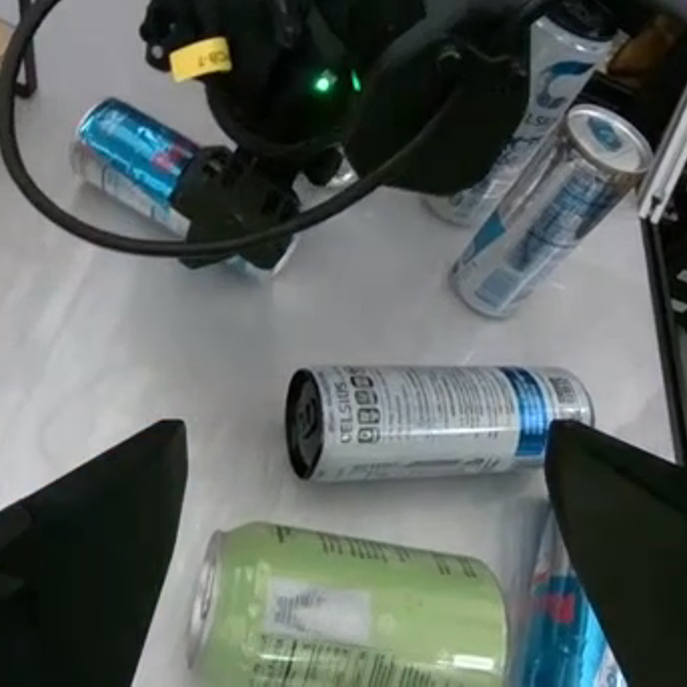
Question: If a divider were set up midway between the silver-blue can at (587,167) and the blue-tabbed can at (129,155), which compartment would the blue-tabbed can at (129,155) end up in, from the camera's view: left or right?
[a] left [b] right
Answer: a

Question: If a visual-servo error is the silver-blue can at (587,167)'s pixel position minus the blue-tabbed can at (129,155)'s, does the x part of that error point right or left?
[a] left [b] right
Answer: b

